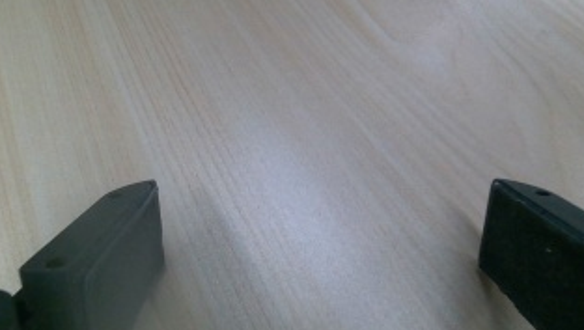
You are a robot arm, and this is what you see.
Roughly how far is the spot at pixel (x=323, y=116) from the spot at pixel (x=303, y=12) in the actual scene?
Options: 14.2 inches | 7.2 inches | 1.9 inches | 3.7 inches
1.9 inches
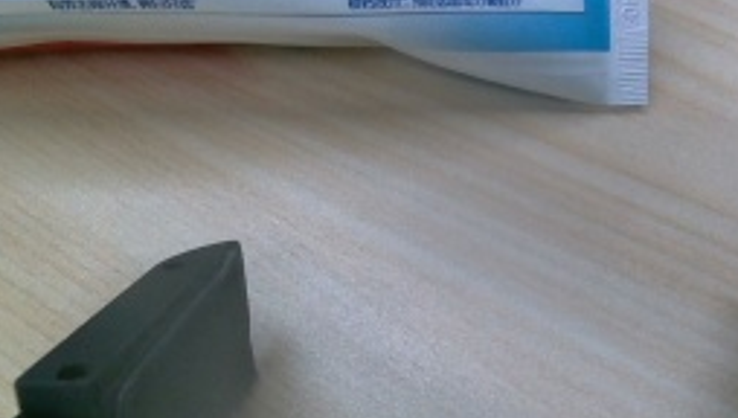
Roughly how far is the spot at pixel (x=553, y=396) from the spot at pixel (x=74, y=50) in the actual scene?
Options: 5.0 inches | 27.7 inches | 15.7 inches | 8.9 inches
5.0 inches
